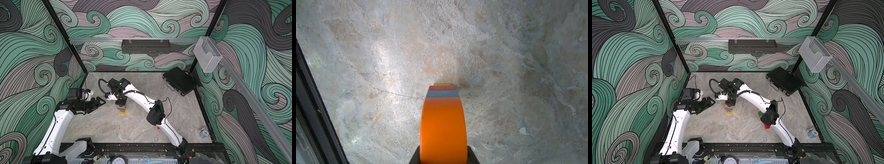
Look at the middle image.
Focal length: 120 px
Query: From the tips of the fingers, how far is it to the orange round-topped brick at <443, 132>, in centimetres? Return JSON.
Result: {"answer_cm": 2.7}
